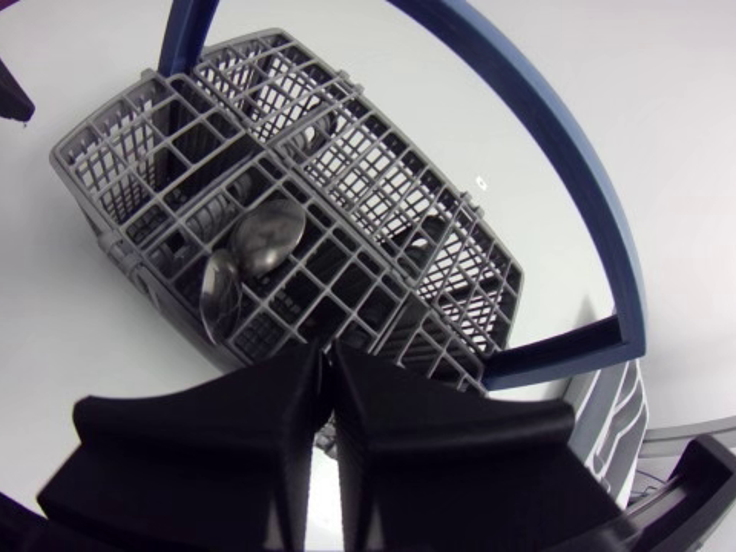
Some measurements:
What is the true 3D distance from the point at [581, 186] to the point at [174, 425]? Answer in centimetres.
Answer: 9.9 cm
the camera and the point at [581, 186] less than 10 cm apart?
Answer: Yes
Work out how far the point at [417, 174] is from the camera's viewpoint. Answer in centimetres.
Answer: 18.1 cm
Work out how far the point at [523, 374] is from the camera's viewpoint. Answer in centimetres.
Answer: 14.7 cm
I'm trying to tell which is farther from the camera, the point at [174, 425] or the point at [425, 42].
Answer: The point at [425, 42]
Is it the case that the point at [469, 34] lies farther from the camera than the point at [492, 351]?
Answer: No
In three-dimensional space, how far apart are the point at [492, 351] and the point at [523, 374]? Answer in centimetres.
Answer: 2.5 cm
